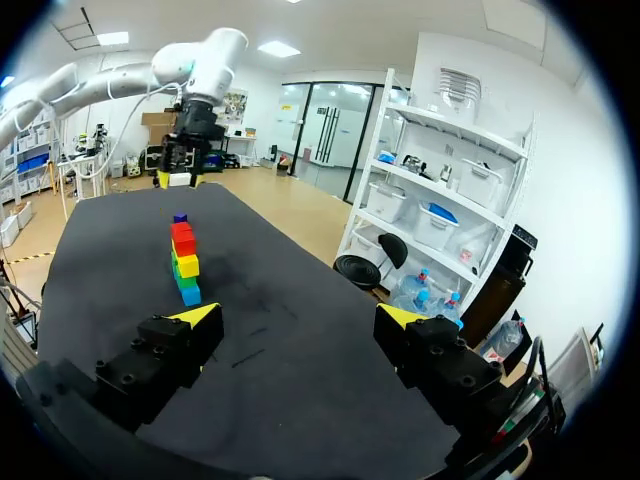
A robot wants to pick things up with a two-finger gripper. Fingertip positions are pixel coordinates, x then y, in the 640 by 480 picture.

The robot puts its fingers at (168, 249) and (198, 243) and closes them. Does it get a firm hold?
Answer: Yes

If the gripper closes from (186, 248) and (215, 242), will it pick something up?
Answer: No

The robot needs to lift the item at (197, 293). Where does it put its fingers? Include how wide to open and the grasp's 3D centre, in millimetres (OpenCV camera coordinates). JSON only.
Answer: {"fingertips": [[169, 253], [199, 247]], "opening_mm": 55, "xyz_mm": [-200, 28, 306]}

